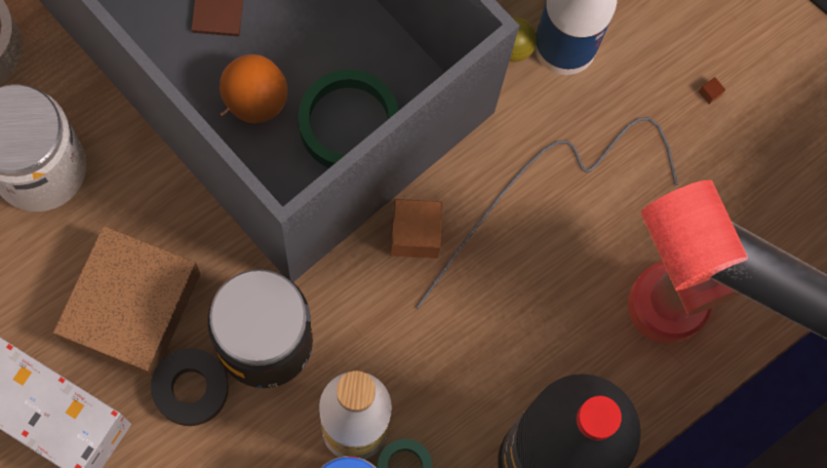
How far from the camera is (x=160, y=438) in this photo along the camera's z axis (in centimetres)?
137.4

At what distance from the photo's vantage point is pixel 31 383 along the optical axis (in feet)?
4.294

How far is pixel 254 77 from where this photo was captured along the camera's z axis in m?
1.393

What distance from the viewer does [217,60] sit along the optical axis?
146.5 centimetres

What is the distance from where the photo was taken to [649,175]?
1457 millimetres

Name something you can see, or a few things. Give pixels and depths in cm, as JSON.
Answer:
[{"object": "bottle", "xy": [574, 427], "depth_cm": 110.4}]

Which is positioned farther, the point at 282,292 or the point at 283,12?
the point at 283,12

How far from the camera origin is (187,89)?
1.456m

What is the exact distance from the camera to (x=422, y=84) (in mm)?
1468

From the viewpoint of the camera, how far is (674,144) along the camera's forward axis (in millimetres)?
1467

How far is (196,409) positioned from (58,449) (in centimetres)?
13.1

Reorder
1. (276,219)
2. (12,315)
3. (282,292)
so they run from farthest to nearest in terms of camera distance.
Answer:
1. (12,315)
2. (282,292)
3. (276,219)

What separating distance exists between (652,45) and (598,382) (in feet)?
1.518

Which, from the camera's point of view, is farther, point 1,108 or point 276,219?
point 1,108

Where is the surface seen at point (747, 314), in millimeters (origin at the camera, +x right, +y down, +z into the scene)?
(316, 76, 1427)

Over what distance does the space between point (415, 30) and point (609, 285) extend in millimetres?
307

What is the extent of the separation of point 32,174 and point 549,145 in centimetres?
48.6

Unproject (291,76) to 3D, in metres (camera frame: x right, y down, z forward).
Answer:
(-0.119, -0.153, 1.464)
